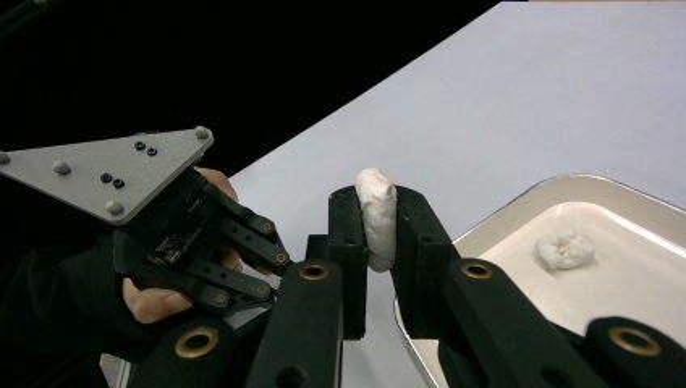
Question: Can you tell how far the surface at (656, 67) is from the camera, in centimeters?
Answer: Around 27.5 centimeters.

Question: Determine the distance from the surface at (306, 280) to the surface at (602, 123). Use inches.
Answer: Estimated: 11.2 inches.

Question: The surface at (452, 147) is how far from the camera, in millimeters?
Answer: Roughly 323 millimeters from the viewpoint.

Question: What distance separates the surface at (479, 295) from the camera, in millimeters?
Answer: Maybe 63 millimeters.

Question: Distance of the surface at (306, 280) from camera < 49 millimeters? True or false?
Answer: False.

